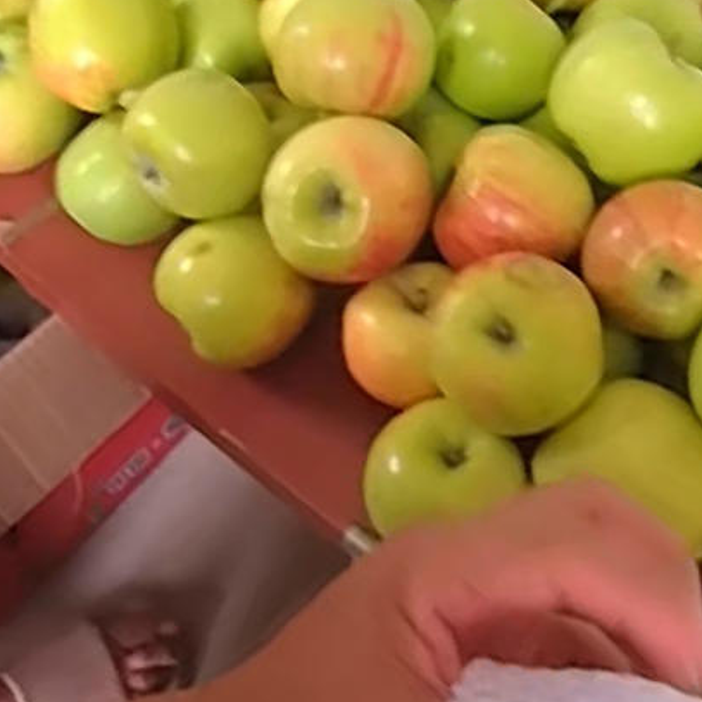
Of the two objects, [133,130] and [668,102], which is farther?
[133,130]

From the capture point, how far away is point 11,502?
0.754 m

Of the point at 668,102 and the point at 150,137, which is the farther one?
the point at 150,137

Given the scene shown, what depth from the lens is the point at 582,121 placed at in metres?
0.412

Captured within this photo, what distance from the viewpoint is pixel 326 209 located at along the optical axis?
1.394 ft

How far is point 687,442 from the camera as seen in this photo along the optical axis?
0.384m

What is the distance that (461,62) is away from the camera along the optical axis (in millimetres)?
464

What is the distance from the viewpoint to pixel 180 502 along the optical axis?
3.001 ft

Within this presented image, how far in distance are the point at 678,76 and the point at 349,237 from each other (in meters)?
0.141

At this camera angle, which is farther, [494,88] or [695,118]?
[494,88]

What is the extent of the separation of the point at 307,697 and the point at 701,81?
26.9 cm

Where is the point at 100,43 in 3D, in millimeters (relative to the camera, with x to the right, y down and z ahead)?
(-112, -138, 485)

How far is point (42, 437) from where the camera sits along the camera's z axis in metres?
0.745

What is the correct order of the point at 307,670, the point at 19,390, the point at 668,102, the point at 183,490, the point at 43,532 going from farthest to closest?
1. the point at 183,490
2. the point at 43,532
3. the point at 19,390
4. the point at 668,102
5. the point at 307,670

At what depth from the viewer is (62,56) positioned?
1.613 ft

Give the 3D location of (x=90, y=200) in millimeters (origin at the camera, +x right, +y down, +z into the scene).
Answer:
(-118, -68, 495)

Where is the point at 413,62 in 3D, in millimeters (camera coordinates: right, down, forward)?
(25, -117, 431)

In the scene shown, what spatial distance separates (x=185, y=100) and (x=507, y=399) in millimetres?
184

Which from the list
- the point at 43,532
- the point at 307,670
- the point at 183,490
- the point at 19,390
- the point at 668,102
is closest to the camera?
the point at 307,670

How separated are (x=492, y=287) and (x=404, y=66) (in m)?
0.103

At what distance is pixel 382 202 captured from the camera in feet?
1.373

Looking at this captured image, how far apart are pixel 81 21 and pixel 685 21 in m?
0.273

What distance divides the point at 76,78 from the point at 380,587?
0.311m
